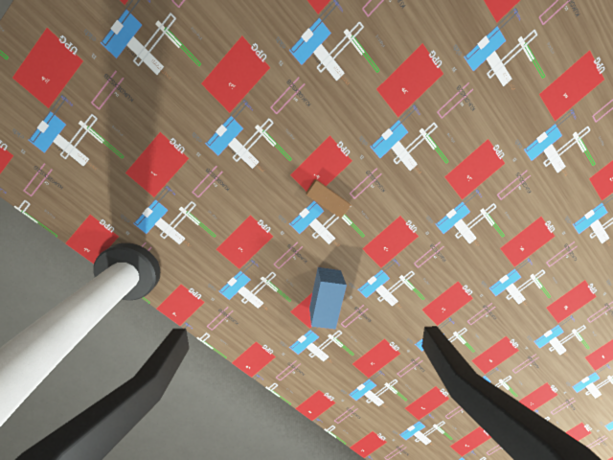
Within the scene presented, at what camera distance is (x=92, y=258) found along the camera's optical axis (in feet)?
1.39

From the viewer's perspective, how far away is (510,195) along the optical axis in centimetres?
43.0

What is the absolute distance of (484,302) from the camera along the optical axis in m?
0.49

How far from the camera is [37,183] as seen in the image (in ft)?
1.27

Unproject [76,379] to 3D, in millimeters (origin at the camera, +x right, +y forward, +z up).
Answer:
(-1083, 1295, -704)

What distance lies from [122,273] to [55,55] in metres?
0.29

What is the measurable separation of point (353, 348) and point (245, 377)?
3.447 feet

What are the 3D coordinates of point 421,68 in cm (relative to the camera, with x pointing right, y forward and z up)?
(15.4, 36.8, 21.5)

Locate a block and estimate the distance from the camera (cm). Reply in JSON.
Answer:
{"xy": [328, 198], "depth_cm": 39.8}

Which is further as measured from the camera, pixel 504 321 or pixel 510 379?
pixel 510 379

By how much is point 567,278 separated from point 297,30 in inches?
23.37

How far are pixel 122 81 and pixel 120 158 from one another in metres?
0.10

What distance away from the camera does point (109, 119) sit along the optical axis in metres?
0.37

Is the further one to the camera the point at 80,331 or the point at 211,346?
the point at 211,346

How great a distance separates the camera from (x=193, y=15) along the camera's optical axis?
336 mm

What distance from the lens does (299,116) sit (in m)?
0.38

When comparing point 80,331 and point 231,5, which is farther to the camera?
point 231,5

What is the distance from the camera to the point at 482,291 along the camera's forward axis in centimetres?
48.3
